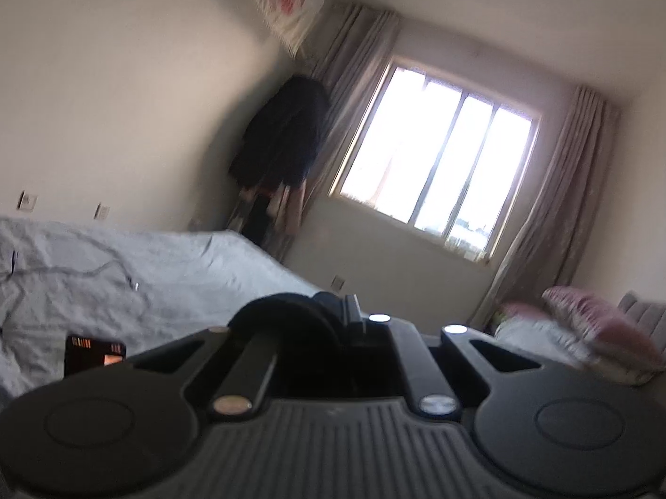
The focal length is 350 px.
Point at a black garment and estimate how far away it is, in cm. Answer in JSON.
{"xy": [282, 139], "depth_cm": 241.9}
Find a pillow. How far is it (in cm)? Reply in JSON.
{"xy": [607, 331], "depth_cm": 84.2}
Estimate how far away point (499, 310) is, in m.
2.077
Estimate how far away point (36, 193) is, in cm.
117.8
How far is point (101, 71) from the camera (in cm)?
125.0
